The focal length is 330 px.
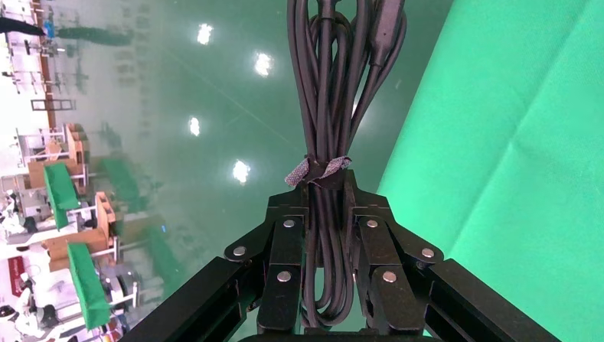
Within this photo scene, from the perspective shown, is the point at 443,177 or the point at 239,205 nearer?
the point at 443,177

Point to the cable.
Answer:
[329,102]

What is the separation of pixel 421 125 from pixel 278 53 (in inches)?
10.65

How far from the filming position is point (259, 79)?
0.59 metres

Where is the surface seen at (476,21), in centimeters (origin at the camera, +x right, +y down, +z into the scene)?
(17.1, -14.7, 32.3)

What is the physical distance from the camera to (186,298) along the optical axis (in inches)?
3.45

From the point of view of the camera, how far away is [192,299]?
0.09 m

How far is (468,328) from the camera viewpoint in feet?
0.29

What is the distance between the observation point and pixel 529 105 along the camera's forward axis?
305 millimetres

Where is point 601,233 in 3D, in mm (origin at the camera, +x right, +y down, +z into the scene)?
(263, 55, 285)

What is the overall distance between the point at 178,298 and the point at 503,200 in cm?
34.5

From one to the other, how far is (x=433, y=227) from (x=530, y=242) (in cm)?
9.9

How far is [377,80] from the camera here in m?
0.15

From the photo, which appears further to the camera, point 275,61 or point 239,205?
point 239,205

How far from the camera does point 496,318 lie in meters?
0.08

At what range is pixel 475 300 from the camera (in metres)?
0.09

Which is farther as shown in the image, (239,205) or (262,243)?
(239,205)

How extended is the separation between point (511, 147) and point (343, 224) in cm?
25.7
